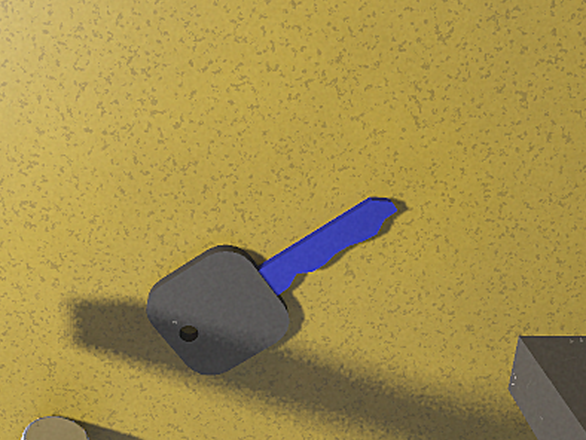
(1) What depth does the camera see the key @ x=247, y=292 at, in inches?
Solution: 5.3
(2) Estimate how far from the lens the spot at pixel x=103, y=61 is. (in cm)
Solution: 11.6
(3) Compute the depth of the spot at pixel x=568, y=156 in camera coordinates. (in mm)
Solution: 134
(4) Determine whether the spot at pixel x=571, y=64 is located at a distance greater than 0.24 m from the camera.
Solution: no
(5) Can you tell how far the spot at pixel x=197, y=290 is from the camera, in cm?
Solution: 13.4
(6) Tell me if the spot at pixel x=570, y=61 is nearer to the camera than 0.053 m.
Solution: no
